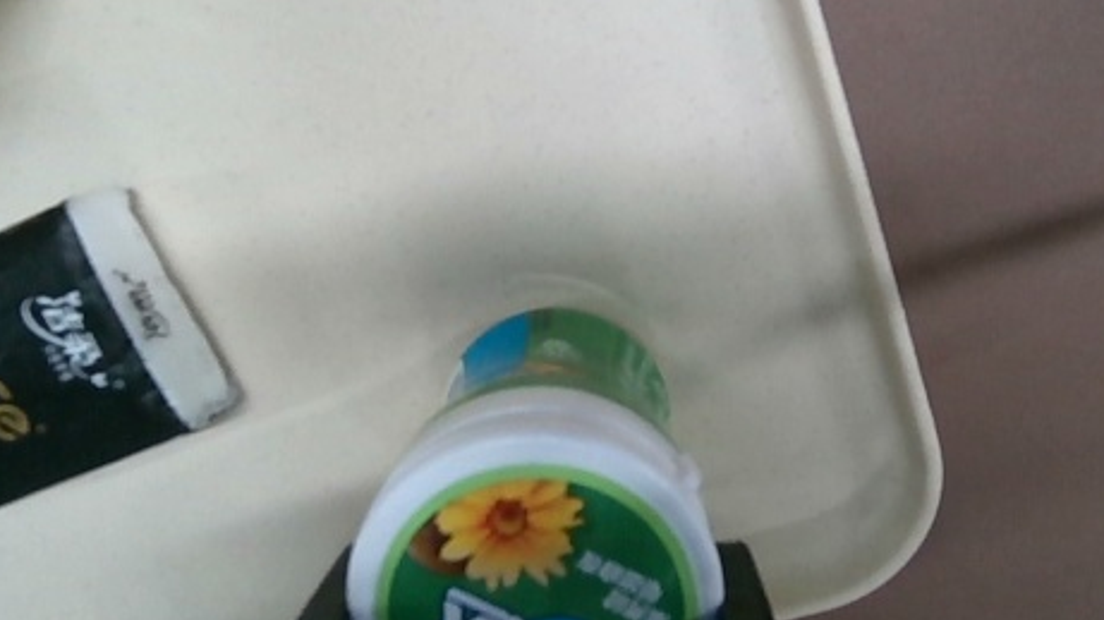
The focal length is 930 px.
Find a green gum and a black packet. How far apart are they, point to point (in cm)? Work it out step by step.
Green gum: pixel (537, 592), depth ≈ 12.9 cm
Black packet: pixel (27, 357), depth ≈ 18.7 cm
Offset across the image ≈ 11.2 cm
Depth offset = 18.7 - 12.9 = 5.8 cm
Distance = sqrt(offset across the image^2 + depth offset^2) = sqrt(11.2^2 + 5.8^2) = 12.6 cm
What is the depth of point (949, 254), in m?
0.203
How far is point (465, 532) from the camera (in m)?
0.128
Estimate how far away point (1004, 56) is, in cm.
19.1
